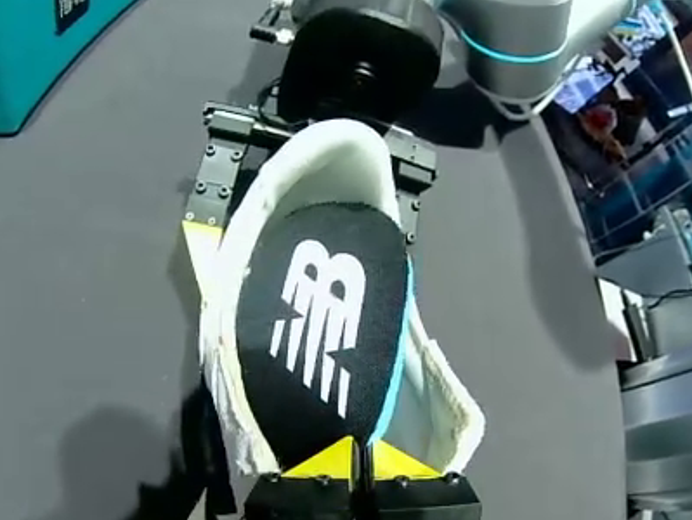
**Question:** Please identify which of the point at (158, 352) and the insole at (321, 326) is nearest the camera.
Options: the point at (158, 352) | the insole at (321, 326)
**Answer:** the insole at (321, 326)

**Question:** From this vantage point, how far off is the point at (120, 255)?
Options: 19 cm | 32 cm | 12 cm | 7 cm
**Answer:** 19 cm

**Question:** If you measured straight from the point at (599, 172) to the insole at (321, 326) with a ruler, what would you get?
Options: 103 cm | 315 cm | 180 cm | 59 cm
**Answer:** 315 cm

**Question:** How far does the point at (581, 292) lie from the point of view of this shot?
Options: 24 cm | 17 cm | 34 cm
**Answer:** 34 cm

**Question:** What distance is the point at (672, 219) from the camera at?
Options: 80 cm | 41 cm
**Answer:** 80 cm

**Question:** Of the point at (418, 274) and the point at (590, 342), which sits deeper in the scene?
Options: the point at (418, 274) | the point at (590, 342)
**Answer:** the point at (590, 342)

